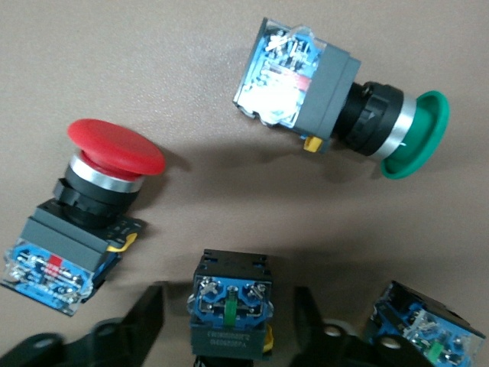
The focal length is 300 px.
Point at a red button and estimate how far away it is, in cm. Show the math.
Pixel: (112, 147)
Endpoints: (69, 127), (162, 171)
Apparent span = √((162 − 69)² + (171 − 127)²) = 103 px
Real span ≈ 3.8 cm
Distance = focal length × real span / apparent span = 300 × 3.8 / 103 = 11.1 cm
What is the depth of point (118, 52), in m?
0.133
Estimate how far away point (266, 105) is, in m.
0.113
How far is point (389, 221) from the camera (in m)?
0.151
